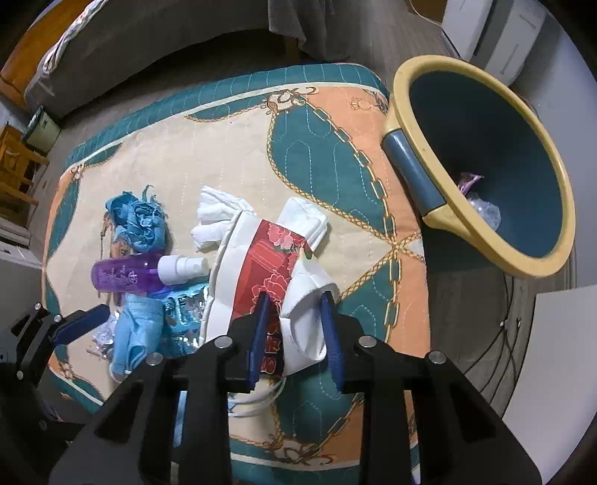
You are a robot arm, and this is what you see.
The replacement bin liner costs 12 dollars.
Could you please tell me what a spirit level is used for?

A spirit level is used to check whether a surface is perfectly horizontal or vertical.

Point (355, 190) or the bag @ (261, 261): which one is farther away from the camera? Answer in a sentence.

Point (355, 190) is further away.

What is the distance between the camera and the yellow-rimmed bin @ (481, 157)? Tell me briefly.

Estimated at 25.3 cm.

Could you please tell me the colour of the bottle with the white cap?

The bottle is purple.

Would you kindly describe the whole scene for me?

The view looks down at a patterned, cushioned surface with a bottle and an assortment of crumpled and packaged items on it. An open bin stands to the right, and part of a draped piece of furniture is visible at the top left. Dark gripper parts reach in from the lower edge of the photo.

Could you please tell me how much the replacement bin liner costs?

12 dollars

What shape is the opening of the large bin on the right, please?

The opening of the bin is a rounded oval.

